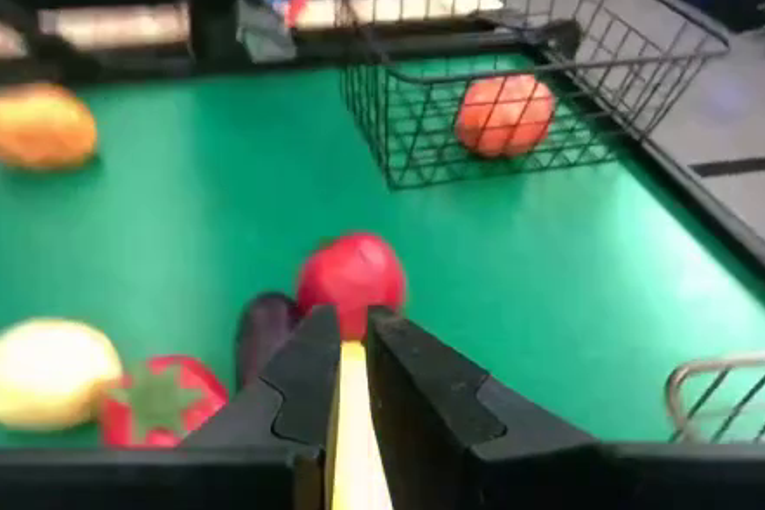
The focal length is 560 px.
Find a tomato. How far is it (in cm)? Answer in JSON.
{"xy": [167, 398], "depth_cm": 27.2}
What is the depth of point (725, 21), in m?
2.854
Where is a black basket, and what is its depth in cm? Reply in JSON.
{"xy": [526, 35], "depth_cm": 66.4}
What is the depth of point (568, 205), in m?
0.481
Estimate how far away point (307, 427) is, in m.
0.062
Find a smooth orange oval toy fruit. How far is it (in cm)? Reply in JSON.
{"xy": [37, 118], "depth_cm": 45.7}
